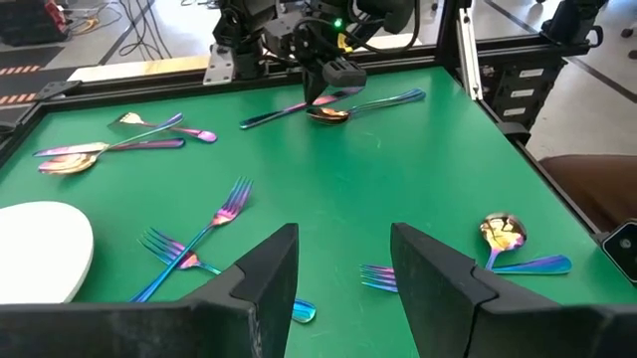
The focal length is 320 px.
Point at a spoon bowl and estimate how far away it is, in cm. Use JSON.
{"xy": [503, 229], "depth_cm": 33.2}
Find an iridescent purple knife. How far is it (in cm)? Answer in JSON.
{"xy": [319, 100], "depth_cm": 54.2}
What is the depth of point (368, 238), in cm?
34.8
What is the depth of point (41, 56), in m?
3.148
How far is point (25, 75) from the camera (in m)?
2.859
